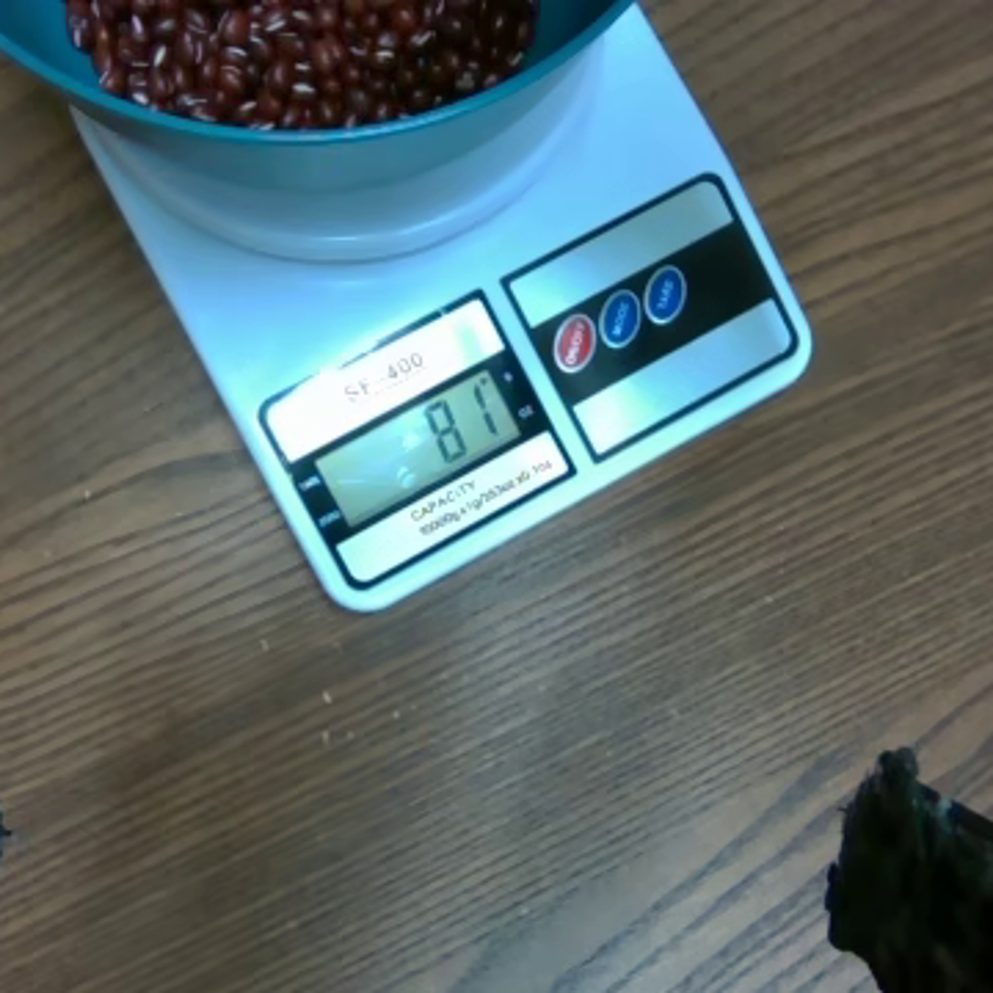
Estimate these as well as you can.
The scale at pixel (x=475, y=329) sits 6 in from the gripper's fingertips.
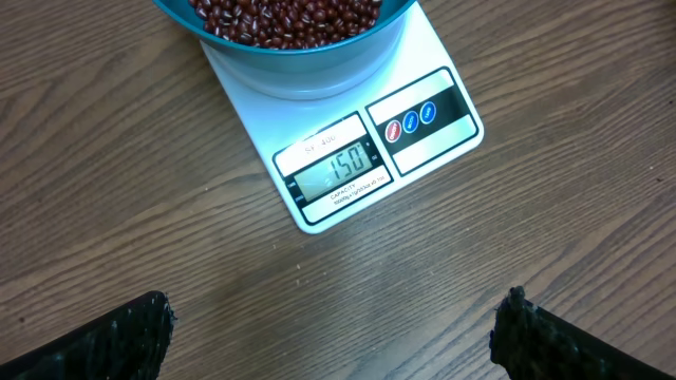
The display sits 6 in from the gripper's fingertips.
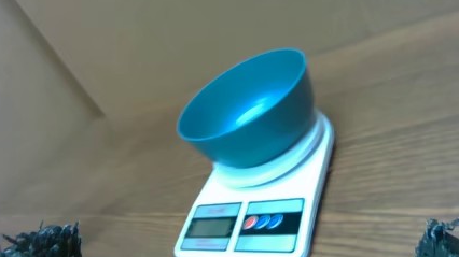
The blue bowl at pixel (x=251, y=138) sits 10 in from the gripper's fingertips.
